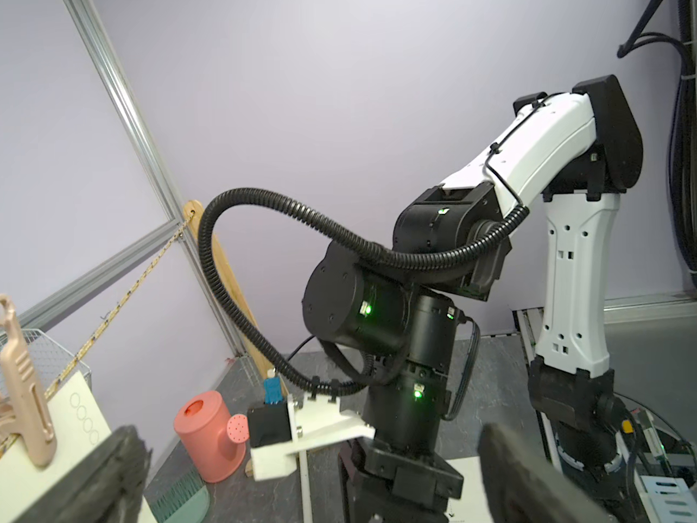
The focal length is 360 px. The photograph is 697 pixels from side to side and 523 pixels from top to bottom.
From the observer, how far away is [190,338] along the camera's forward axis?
0.890m

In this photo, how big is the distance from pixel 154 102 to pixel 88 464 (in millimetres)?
887

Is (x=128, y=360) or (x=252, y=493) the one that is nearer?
(x=252, y=493)

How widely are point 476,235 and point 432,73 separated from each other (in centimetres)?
48.5

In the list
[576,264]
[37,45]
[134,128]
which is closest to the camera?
[576,264]

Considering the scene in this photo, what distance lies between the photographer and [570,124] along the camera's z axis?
0.351 meters

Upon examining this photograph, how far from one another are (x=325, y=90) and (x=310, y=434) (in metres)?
0.603

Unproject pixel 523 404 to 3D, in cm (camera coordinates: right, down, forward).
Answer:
(27.1, 20.9, 63.3)

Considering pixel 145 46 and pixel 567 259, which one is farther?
pixel 145 46

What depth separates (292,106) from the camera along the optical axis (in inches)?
28.25

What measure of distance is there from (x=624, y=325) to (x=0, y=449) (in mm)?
842

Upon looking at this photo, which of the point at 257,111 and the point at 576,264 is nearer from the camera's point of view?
the point at 576,264

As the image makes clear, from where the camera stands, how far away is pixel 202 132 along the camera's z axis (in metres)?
0.780

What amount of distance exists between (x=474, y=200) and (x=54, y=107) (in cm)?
80.1

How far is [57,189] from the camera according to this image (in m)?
0.632

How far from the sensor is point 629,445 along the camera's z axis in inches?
20.15

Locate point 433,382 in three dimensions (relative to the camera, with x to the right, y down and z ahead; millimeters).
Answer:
(55, 75, 259)

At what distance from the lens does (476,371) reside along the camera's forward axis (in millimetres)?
720

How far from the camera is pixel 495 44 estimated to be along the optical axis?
2.022 ft

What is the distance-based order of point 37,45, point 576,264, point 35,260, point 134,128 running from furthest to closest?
point 134,128
point 37,45
point 35,260
point 576,264

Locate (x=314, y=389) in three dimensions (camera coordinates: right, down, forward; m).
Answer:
(-0.023, 0.076, 0.239)

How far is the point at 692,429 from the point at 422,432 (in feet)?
1.587

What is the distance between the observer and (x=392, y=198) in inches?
29.68
